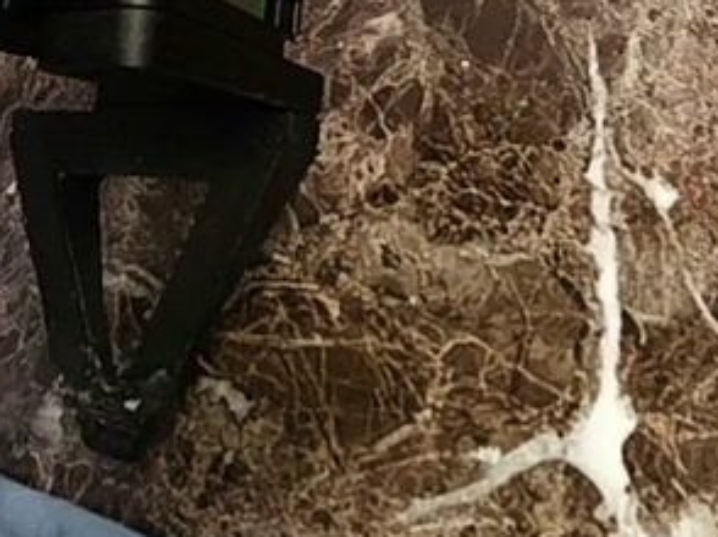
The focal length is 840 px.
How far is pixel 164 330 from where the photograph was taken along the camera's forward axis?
0.526ft

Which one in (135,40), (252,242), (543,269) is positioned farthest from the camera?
(543,269)

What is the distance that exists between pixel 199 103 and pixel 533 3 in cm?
10.3

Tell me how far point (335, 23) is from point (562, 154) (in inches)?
3.02

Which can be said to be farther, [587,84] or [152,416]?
[587,84]

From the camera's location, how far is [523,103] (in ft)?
0.656

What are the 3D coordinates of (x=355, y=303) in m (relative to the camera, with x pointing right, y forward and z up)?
(-0.001, 0.190, -0.008)

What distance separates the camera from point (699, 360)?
6.42 inches

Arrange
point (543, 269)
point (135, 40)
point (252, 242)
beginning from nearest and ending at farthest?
point (135, 40)
point (252, 242)
point (543, 269)

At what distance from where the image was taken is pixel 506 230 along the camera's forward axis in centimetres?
18.7

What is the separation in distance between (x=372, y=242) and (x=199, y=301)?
2.05 inches

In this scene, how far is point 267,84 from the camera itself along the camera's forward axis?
13.6cm

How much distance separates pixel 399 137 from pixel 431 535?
0.314 feet

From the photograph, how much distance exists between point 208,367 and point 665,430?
0.103 m

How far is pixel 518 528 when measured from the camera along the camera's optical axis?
159 mm

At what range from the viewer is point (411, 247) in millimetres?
192

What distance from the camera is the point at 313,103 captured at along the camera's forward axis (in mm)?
154

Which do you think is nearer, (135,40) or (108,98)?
(135,40)

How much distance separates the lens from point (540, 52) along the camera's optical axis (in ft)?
0.674

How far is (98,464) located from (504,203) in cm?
11.3

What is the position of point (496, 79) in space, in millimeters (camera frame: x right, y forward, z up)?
(35, 205, 47)

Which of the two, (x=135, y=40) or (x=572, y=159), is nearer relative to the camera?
(x=135, y=40)

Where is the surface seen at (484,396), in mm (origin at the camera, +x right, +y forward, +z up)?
(26, 172, -26)
